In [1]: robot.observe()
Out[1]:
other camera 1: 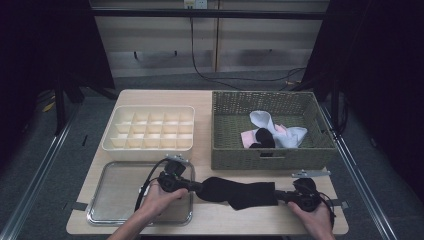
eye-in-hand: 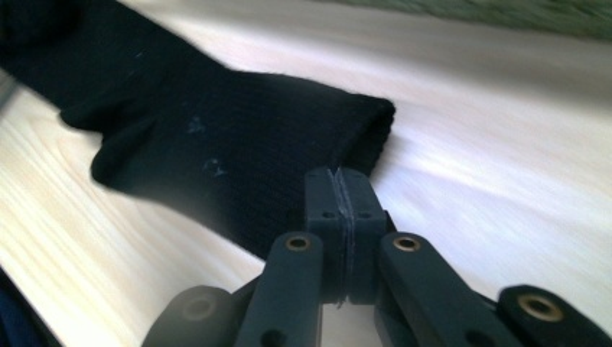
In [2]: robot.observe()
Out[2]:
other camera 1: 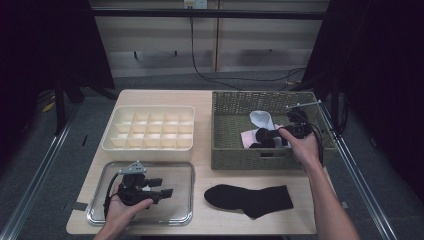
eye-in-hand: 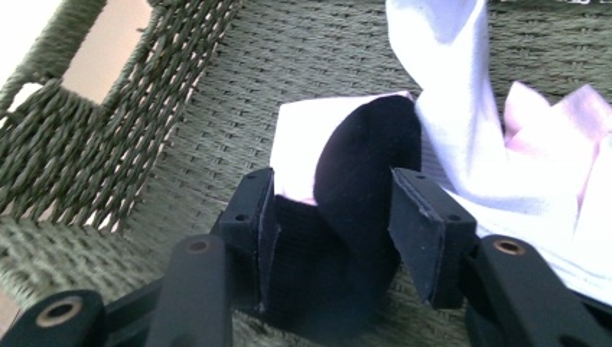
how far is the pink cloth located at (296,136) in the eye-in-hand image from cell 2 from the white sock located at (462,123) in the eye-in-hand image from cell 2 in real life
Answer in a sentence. As the crow flies, the white sock located at (462,123) in the eye-in-hand image from cell 2 to the pink cloth located at (296,136) in the eye-in-hand image from cell 2 is 9.9cm.
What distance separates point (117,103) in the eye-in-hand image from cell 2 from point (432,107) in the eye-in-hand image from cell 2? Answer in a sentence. In the real scene, point (117,103) in the eye-in-hand image from cell 2 and point (432,107) in the eye-in-hand image from cell 2 are separated by 20.5cm, point to point.
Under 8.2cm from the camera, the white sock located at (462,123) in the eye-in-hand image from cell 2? No.
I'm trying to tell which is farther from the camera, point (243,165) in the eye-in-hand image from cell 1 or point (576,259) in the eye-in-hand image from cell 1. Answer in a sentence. Comparing point (243,165) in the eye-in-hand image from cell 1 with point (576,259) in the eye-in-hand image from cell 1, the object at greater depth is point (243,165) in the eye-in-hand image from cell 1.
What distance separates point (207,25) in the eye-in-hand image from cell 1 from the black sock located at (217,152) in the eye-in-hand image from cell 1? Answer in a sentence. Taking depth into account, point (207,25) in the eye-in-hand image from cell 1 and the black sock located at (217,152) in the eye-in-hand image from cell 1 are 9.3cm apart.
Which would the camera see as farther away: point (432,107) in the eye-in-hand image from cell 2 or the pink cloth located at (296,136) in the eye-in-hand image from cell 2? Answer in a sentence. Between point (432,107) in the eye-in-hand image from cell 2 and the pink cloth located at (296,136) in the eye-in-hand image from cell 2, the more distant from the lens is the pink cloth located at (296,136) in the eye-in-hand image from cell 2.
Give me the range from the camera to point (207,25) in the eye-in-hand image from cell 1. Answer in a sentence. From the look of it, point (207,25) in the eye-in-hand image from cell 1 is 18.1cm from the camera.
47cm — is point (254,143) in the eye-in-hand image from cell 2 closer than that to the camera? Yes.
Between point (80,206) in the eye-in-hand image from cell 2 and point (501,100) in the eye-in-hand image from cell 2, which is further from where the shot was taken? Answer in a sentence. Of the pair point (501,100) in the eye-in-hand image from cell 2 and point (80,206) in the eye-in-hand image from cell 2, the one farther out is point (80,206) in the eye-in-hand image from cell 2.
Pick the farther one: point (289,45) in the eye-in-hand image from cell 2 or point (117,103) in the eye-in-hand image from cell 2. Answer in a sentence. Of the pair point (289,45) in the eye-in-hand image from cell 2 and point (117,103) in the eye-in-hand image from cell 2, the one farther out is point (289,45) in the eye-in-hand image from cell 2.
